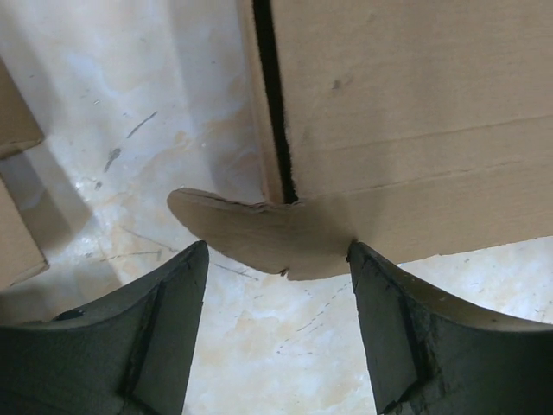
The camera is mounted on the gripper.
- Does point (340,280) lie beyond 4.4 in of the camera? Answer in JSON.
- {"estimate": true}
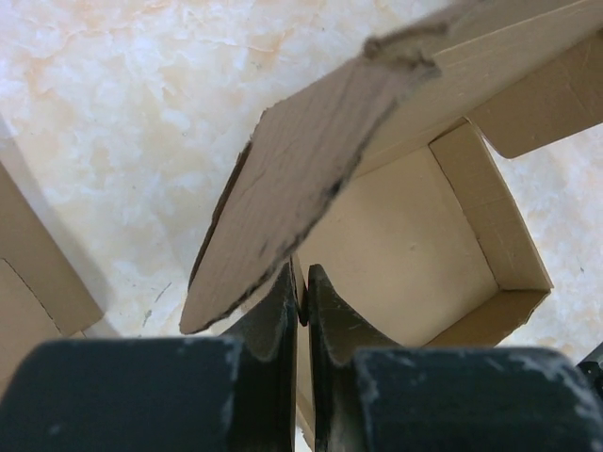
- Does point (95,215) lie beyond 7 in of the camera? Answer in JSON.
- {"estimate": true}
